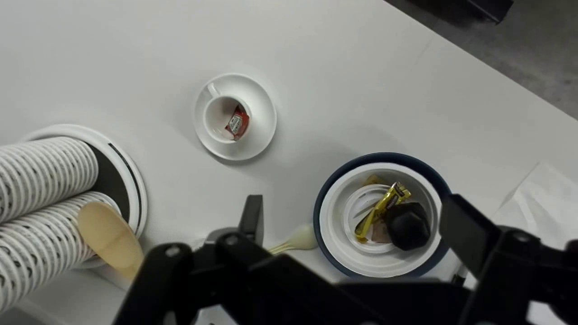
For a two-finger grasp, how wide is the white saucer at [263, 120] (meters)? 0.116 metres
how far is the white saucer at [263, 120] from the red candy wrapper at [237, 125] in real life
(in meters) 0.048 metres
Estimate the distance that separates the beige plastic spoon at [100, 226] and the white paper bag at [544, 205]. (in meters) 0.574 metres
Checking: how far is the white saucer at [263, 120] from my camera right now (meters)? 0.464 metres
